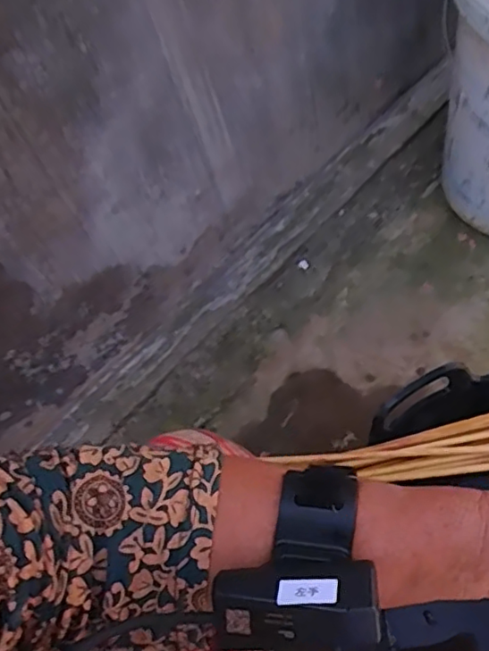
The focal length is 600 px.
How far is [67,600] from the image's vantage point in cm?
26.3

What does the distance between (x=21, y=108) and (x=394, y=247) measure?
574 millimetres

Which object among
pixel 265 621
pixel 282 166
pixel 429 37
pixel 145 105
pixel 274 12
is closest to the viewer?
pixel 265 621

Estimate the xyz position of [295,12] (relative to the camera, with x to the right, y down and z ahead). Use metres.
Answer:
(0.069, -0.379, 0.809)

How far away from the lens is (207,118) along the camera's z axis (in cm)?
77.0

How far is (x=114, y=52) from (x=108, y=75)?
0.022 metres

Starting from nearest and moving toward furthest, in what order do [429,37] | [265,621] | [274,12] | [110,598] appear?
1. [265,621]
2. [110,598]
3. [274,12]
4. [429,37]

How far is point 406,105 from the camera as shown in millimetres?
1070

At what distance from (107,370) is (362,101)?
0.580 meters

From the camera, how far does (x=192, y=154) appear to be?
780 mm

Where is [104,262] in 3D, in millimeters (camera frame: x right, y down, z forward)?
(-163, -70, 772)

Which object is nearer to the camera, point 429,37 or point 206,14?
point 206,14

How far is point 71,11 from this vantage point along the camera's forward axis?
0.593 metres

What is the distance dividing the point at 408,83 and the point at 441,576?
3.186 ft

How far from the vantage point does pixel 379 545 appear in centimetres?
25.6

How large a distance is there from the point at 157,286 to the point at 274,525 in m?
0.626

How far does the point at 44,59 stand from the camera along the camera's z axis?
60.3 centimetres

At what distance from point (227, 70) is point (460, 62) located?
0.995ft

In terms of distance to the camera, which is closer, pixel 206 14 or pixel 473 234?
pixel 206 14

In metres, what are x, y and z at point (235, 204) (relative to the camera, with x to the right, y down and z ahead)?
(-0.007, -0.163, 0.889)

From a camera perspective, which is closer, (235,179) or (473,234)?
(235,179)

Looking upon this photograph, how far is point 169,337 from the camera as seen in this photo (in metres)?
0.891

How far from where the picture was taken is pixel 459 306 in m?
0.900
